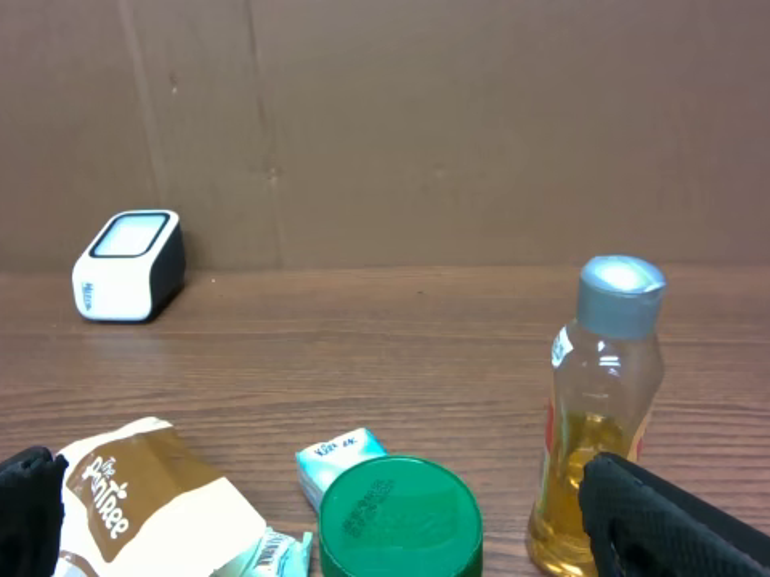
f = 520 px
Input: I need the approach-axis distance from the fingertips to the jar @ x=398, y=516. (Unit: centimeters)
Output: Roughly 7.9 centimeters.
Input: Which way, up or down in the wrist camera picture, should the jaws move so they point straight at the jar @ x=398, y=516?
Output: Down, in the image.
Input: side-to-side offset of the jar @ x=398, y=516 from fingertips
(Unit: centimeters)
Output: I'd say 2.6 centimeters to the right.
